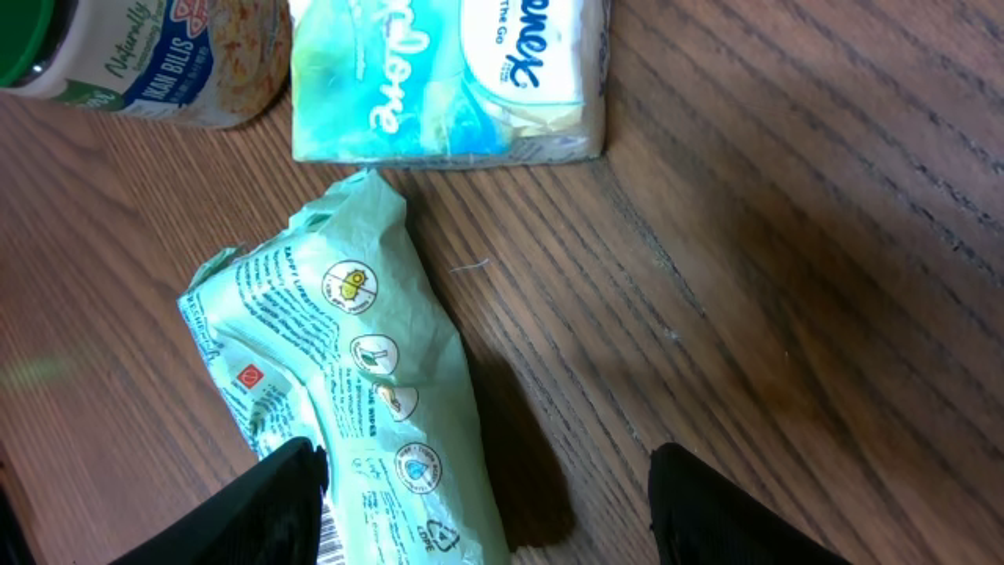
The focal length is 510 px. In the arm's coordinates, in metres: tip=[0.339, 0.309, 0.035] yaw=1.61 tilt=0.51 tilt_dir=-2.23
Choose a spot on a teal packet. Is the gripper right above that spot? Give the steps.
Teal packet: pixel (325, 335)
Where the gripper would land: (561, 398)
Offset right in the image ≈ -0.055 m
Offset up in the image ≈ 0.016 m
Image right, in the arm's axes = (cos(yaw), sin(yaw)) = (cos(1.61), sin(1.61)) = (-0.039, 0.999)
Image up, in the arm's axes = (-sin(yaw), cos(yaw)) = (-0.999, -0.039)
Move = offset right * image right + offset up * image up = -0.055 * (-0.039, 0.999) + 0.016 * (-0.999, -0.039) = (-0.014, -0.056) m
Target = tip + move = (0.339, 0.309) + (-0.014, -0.056) = (0.325, 0.253) m
Distance to move = sqrt((-0.014)^2 + (-0.056)^2) = 0.058 m
Lined up (within 0.02 m)? 0.058 >= 0.02, so no
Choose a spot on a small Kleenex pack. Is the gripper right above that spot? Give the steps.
Small Kleenex pack: pixel (444, 83)
Where the gripper would land: (561, 398)
Offset right in the image ≈ -0.018 m
Offset up in the image ≈ 0.075 m
Image right, in the arm's axes = (cos(yaw), sin(yaw)) = (cos(1.61), sin(1.61)) = (-0.039, 0.999)
Image up, in the arm's axes = (-sin(yaw), cos(yaw)) = (-0.999, -0.039)
Move = offset right * image right + offset up * image up = -0.018 * (-0.039, 0.999) + 0.075 * (-0.999, -0.039) = (-0.074, -0.021) m
Target = tip + move = (0.339, 0.309) + (-0.074, -0.021) = (0.265, 0.288) m
Distance to move = sqrt((-0.074)^2 + (-0.021)^2) = 0.077 m
Lined up (within 0.02 m)? 0.077 >= 0.02, so no
